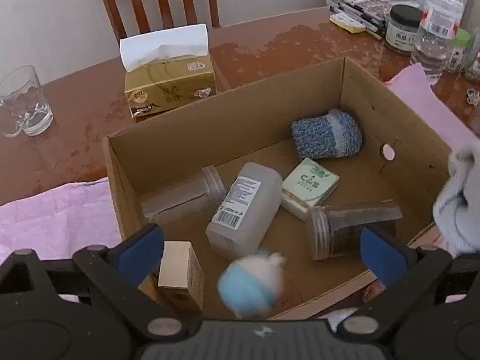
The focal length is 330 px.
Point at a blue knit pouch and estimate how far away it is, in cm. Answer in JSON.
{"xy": [327, 133], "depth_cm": 38.4}
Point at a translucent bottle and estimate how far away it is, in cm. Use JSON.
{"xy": [244, 209], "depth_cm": 29.3}
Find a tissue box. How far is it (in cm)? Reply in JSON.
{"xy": [171, 82], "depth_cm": 44.1}
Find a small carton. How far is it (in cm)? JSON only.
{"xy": [182, 274], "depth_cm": 23.7}
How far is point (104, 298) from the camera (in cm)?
6.9
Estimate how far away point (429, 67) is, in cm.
48.0
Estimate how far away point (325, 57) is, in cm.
56.1
